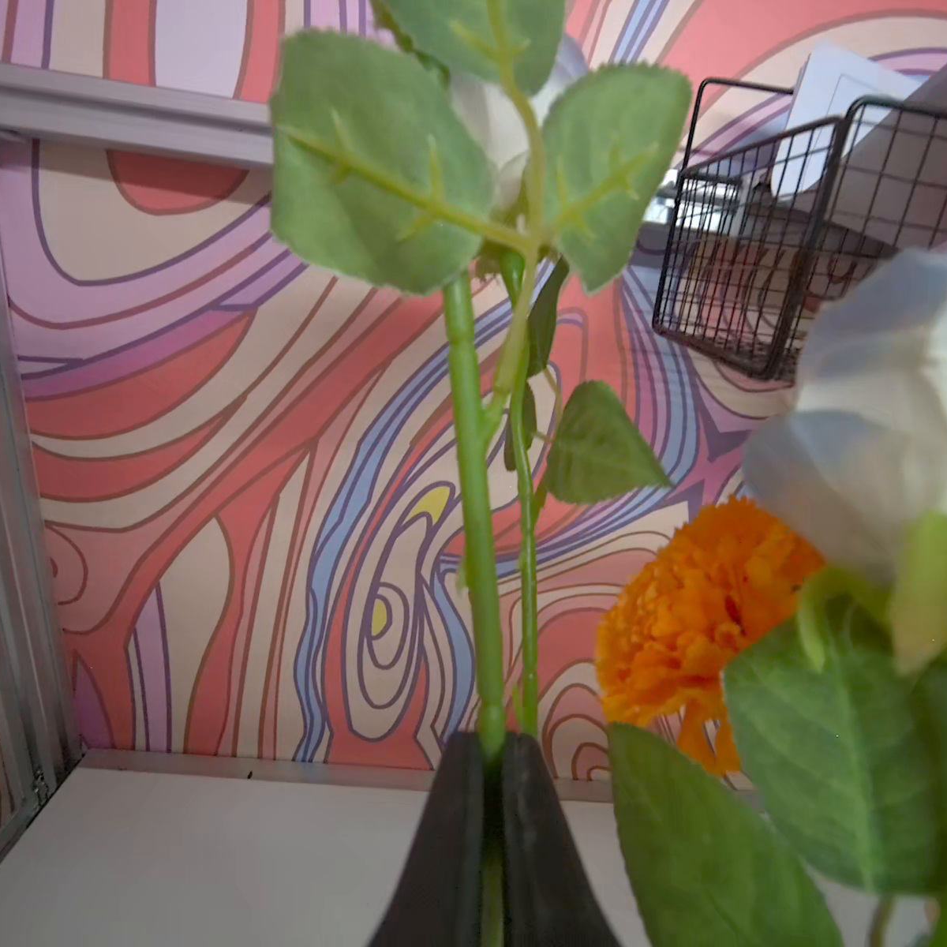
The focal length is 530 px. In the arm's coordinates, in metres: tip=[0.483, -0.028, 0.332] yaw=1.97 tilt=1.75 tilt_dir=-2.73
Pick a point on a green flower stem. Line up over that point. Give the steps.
Green flower stem: pixel (495, 731)
Spot straight below the gripper: (490, 765)
Error right in the image ≈ -0.001 m
Error up in the image ≈ -0.002 m
Image right, in the arm's axes = (cos(yaw), sin(yaw)) = (cos(1.97), sin(1.97)) = (-0.389, 0.921)
Image up, in the arm's axes = (-sin(yaw), cos(yaw)) = (-0.921, -0.389)
Move = error right * image right + error up * image up = -0.001 * (-0.389, 0.921) + (-0.002) * (-0.921, -0.389) = (0.002, 0.000) m
New position = tip + move = (0.483, -0.028) + (0.002, 0.000) = (0.485, -0.028) m
Length of the move = sqrt(0.002^2 + 0.000^2) = 0.002 m
Lined up before moving (within 0.02 m)? 0.002 < 0.02, so yes
